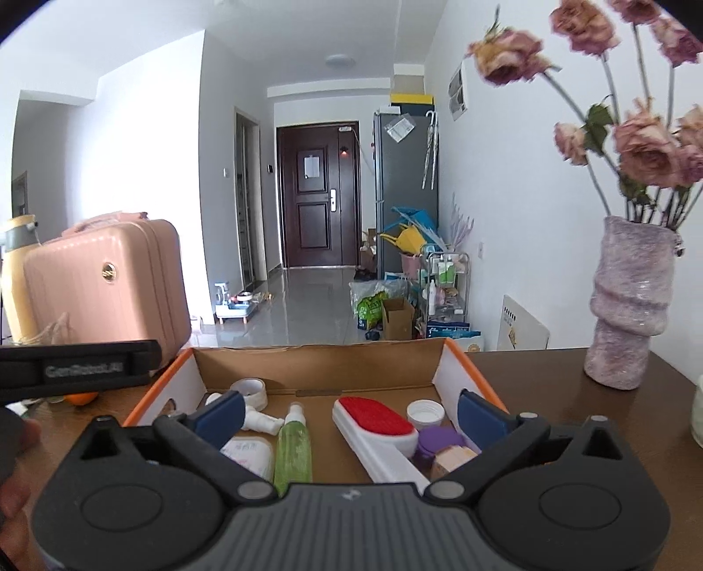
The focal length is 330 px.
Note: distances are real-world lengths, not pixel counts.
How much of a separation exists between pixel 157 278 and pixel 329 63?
12.743ft

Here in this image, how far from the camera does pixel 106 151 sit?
2163mm

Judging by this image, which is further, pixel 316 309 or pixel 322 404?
pixel 316 309

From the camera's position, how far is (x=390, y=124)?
2.497 meters

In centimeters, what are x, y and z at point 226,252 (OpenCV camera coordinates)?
(-123.9, -63.5, 301.6)

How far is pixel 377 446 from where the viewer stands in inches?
8.88

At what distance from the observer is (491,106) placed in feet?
4.144

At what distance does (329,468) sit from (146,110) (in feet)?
10.559

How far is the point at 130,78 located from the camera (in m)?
1.906

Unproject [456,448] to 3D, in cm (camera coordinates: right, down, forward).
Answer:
(8.7, 11.0, 25.0)

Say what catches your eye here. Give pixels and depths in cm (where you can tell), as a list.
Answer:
- orange-edged cardboard box [462, 356]: 34.6 cm
- white cap [425, 413]: 33.5 cm
- purple-lidded jar [439, 442]
- purple vase [628, 307]: 31.8 cm
- green spray bottle [293, 444]
- tape roll [250, 388]: 38.7 cm

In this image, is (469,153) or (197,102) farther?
(197,102)

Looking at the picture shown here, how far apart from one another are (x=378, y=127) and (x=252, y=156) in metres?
1.818

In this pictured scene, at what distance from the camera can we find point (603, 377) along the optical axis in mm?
371

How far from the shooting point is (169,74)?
1927 mm

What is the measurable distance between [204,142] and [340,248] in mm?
2658

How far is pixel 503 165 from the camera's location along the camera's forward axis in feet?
4.132

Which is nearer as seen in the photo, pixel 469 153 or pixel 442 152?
pixel 469 153
